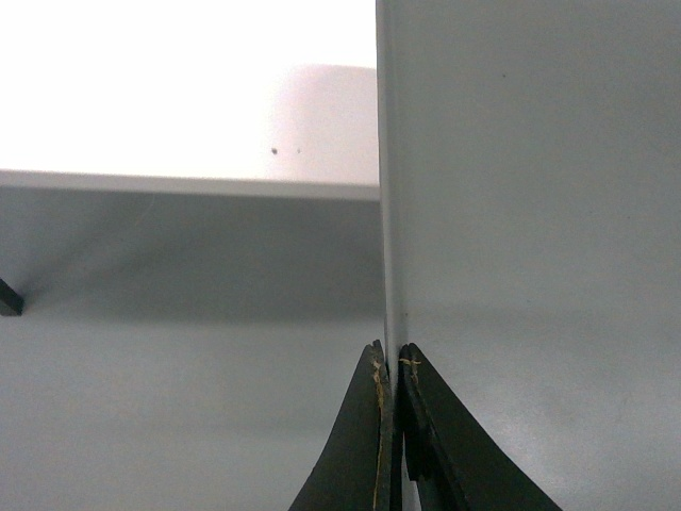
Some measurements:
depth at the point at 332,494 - 6.1 cm
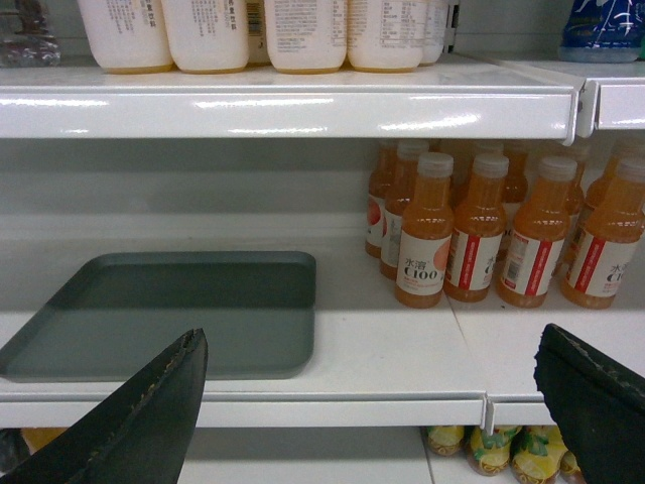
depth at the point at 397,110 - 28.1 cm
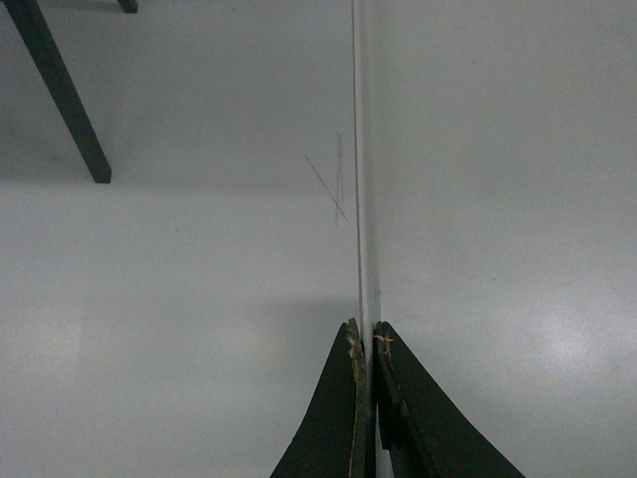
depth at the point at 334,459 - 6.1 cm
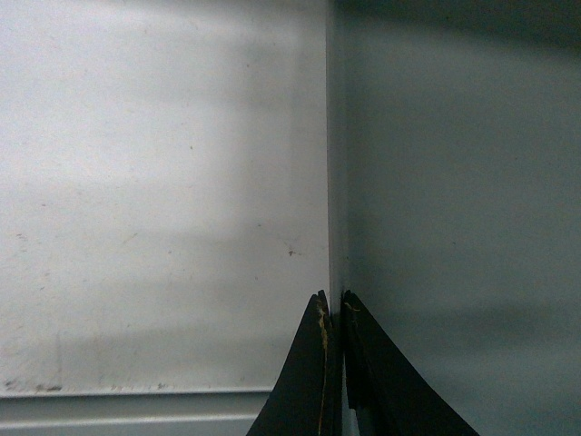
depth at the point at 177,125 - 12.4 cm
